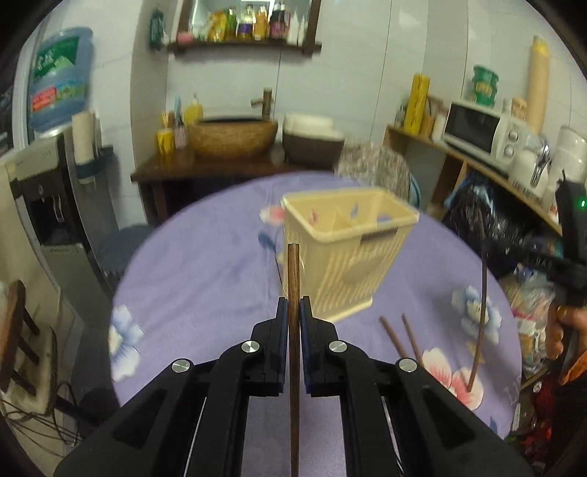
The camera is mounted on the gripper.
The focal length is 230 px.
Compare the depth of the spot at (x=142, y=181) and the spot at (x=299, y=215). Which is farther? spot at (x=142, y=181)
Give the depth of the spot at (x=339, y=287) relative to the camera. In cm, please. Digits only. 23.1
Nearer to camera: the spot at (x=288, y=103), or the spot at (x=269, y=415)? spot at (x=269, y=415)
